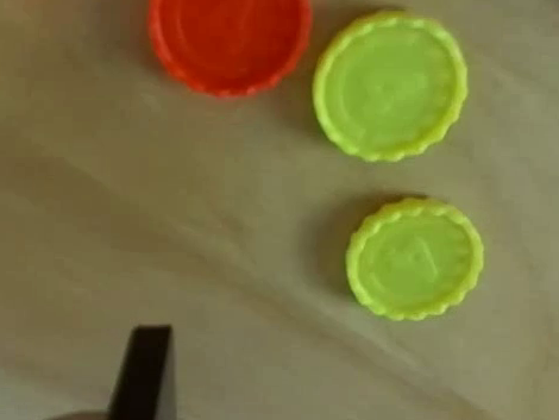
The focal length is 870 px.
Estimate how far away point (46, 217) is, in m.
0.200
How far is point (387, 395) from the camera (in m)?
0.237
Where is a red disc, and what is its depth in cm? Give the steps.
Pixel: (231, 16)
Edge pixels: (145, 15), (311, 15)
Apparent size = 311 − 145 = 166 px
Physical size ≈ 3.2 cm
Depth = focal length × physical size ÷ apparent size = 870 × 3.2 ÷ 166 = 16.8 cm
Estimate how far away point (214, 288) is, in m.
0.214
